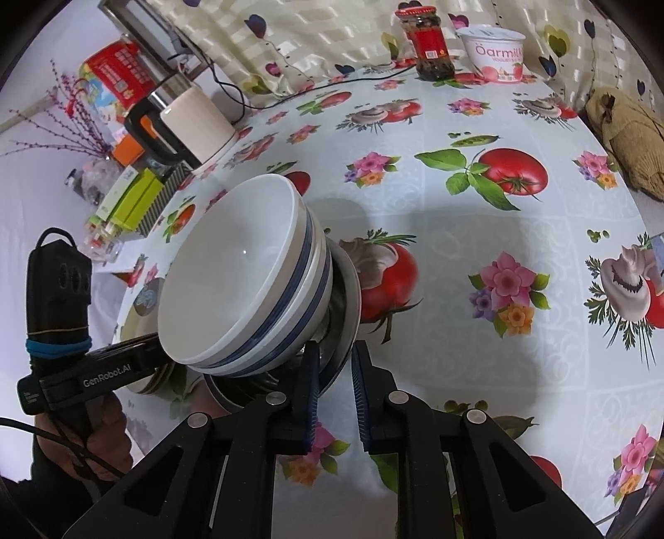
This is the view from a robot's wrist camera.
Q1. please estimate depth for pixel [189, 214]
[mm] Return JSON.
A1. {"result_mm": 394}

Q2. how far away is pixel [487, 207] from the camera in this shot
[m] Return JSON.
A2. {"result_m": 0.163}

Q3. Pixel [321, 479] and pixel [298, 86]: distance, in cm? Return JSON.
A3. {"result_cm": 69.2}

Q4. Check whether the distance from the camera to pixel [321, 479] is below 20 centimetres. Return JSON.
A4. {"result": true}

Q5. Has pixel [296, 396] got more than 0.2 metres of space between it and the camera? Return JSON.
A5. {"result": false}

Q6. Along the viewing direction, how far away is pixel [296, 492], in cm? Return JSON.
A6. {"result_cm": 12.9}

